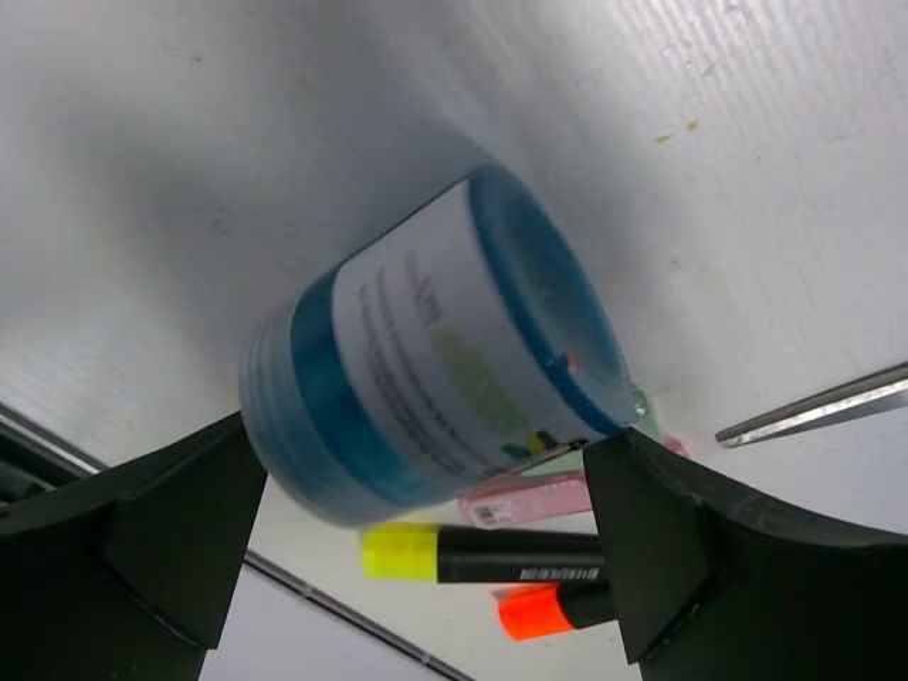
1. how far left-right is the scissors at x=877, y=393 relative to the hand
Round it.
right: 6 inches
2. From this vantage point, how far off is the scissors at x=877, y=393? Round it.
7 inches
